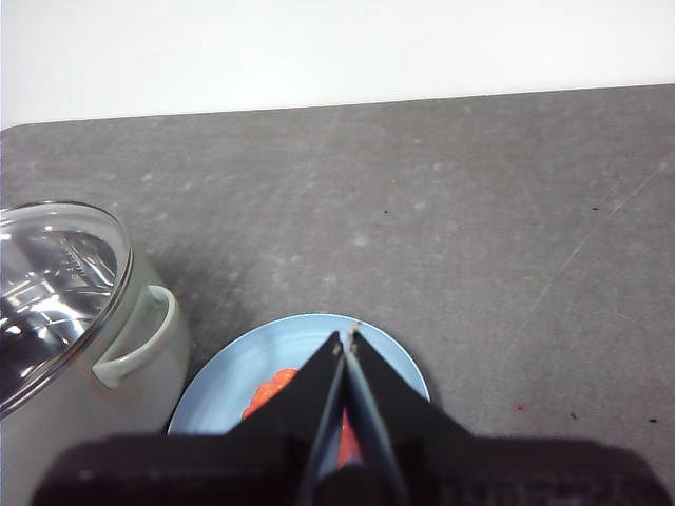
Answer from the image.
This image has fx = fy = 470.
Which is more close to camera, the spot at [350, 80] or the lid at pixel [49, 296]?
The lid at pixel [49, 296] is nearer.
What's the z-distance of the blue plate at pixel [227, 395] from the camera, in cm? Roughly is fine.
Estimated at 40 cm.
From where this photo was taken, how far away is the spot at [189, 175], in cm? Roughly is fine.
Around 69 cm.
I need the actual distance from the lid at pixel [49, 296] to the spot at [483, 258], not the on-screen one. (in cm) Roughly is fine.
Around 42 cm, point to point.
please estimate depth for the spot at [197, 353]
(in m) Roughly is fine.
Approximately 0.45 m.
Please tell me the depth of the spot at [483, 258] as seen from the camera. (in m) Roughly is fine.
Approximately 0.48 m.
